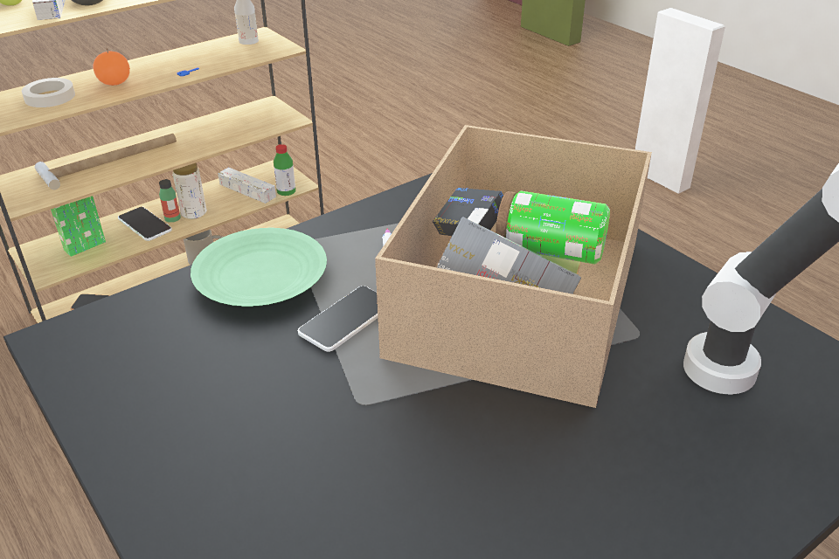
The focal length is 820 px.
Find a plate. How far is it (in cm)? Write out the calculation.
Position in the image: (258, 266)
Opposite edges: (191, 266), (325, 266)
Apparent size = 325 - 191 = 134 px
Physical size ≈ 21.0 cm
Depth = focal length × physical size / apparent size = 820 × 21.0 / 134 = 128.5 cm
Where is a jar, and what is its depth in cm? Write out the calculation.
Position in the image: (554, 225)
Opposite edges: (497, 217), (606, 235)
Apparent size = √((606 - 497)² + (235 - 217)²) = 110 px
Physical size ≈ 14.6 cm
Depth = focal length × physical size / apparent size = 820 × 14.6 / 110 = 108.8 cm
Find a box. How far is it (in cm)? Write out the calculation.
Position in the image: (469, 208)
Opposite edges: (440, 210), (497, 215)
Apparent size = √((497 - 440)² + (215 - 210)²) = 57 px
Physical size ≈ 8.6 cm
Depth = focal length × physical size / apparent size = 820 × 8.6 / 57 = 123.7 cm
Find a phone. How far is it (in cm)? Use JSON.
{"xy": [342, 320], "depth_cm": 120.0}
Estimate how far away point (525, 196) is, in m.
1.118
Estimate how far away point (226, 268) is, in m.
1.313
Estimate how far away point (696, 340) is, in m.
1.121
